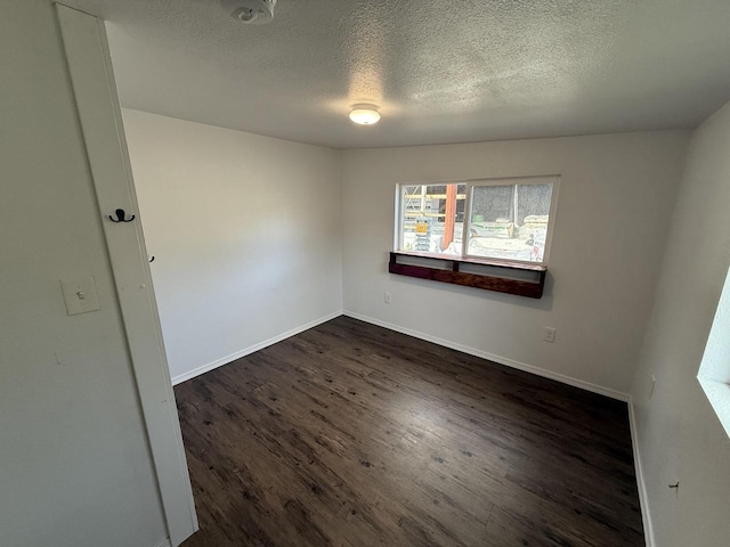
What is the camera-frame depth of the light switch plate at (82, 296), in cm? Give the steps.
Edges: (77, 278), (83, 313)
Actual span across the view: about 12.3 cm
Span in pixels = sqrt((83 - 77)^2 + (313 - 278)^2) = 36 px
Focal length: about 290 px
Distance = focal length * actual span / span in pixels = 290 * 12.3 / 36 = 99.1 cm
